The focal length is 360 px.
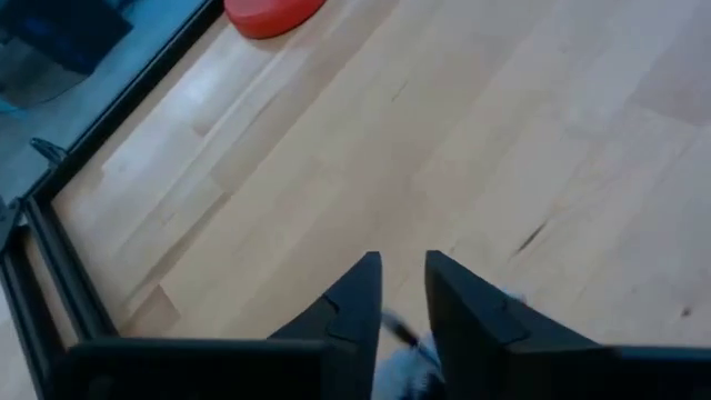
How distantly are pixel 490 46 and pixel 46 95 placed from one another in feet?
10.549

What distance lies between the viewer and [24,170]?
46.6cm

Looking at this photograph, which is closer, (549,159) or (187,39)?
(549,159)

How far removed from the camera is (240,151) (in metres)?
0.379

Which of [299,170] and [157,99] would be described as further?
[157,99]

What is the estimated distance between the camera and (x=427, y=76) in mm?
331

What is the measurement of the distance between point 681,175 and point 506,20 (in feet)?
0.627

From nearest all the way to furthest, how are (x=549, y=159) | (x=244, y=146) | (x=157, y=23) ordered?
1. (x=549, y=159)
2. (x=244, y=146)
3. (x=157, y=23)

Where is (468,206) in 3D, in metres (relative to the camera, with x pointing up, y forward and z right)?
(-0.002, 0.272, 0.083)

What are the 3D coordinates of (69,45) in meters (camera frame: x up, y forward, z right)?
(1.025, 2.302, -1.873)

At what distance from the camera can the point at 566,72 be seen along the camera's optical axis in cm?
28.6

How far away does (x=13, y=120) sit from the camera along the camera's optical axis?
2.502 m

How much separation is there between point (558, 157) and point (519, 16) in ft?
0.486

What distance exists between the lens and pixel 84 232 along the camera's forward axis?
0.417 meters

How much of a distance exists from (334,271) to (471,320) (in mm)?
232

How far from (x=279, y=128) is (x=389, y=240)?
0.575ft

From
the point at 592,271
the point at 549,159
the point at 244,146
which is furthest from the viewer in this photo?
the point at 244,146

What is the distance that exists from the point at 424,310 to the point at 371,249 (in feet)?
0.205

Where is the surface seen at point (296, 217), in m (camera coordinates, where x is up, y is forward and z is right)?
(-0.012, 0.323, -0.056)

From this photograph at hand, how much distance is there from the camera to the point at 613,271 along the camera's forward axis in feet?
0.732

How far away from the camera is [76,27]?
7.530 ft

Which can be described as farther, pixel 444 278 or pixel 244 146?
pixel 244 146

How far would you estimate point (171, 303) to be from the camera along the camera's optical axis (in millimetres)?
335
